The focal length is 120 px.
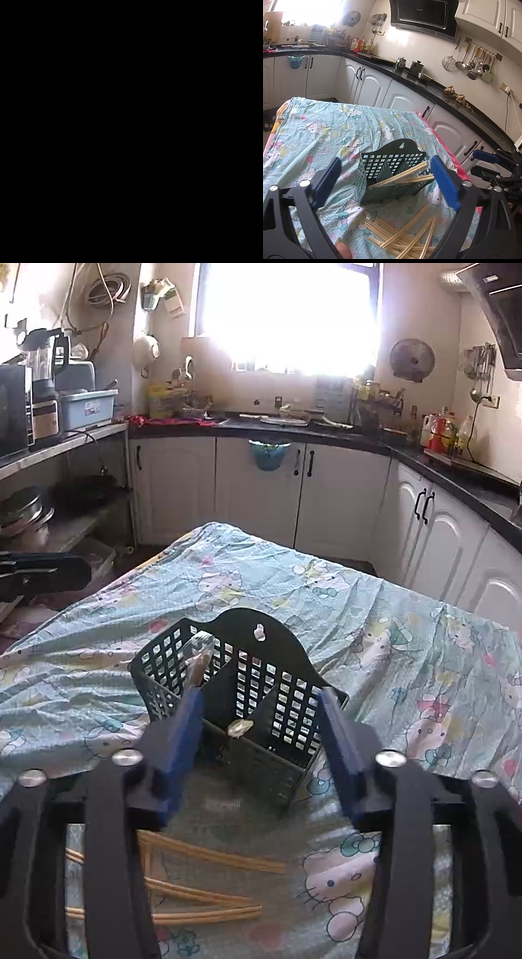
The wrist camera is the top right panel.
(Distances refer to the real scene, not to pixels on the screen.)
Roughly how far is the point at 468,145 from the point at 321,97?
1.631 metres

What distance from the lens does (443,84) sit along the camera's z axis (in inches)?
45.78

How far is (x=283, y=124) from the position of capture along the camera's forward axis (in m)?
0.315

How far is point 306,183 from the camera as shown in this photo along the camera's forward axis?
70 mm

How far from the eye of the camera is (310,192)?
0.212 feet

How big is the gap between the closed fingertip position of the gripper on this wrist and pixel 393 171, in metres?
0.190

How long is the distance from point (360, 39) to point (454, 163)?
185.6 cm

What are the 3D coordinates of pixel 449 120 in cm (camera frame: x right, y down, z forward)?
(36.3, -5.4, 71.4)

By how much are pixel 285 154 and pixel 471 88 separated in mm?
1410

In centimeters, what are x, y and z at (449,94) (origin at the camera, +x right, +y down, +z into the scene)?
(51.9, -31.2, 99.8)

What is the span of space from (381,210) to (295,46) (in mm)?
1598

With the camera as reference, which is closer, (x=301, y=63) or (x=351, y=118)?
(x=351, y=118)

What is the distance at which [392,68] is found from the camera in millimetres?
1060

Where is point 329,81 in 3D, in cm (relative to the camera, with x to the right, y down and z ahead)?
(-76.7, -59.1, 128.9)

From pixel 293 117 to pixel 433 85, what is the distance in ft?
3.851

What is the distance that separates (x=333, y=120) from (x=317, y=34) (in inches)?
64.45

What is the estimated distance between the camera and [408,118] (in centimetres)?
70.4

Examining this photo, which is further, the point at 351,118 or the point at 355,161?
the point at 351,118

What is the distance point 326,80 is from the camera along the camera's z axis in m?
1.252

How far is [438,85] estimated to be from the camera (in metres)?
1.178

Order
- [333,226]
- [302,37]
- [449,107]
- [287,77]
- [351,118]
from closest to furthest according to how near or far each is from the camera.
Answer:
[333,226]
[351,118]
[449,107]
[287,77]
[302,37]

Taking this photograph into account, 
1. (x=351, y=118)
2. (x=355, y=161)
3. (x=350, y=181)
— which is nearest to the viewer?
(x=350, y=181)

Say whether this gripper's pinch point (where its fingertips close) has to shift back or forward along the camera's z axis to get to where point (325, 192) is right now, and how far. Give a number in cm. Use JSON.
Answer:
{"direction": "back", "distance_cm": 5.2}

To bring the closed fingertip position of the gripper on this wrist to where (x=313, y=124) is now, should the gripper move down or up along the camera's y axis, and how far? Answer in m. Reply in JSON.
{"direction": "up", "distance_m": 0.050}

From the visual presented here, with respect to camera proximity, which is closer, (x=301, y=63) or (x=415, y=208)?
(x=415, y=208)

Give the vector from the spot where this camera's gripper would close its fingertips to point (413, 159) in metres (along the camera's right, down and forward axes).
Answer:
(0.065, 0.047, 0.185)

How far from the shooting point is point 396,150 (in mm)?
265
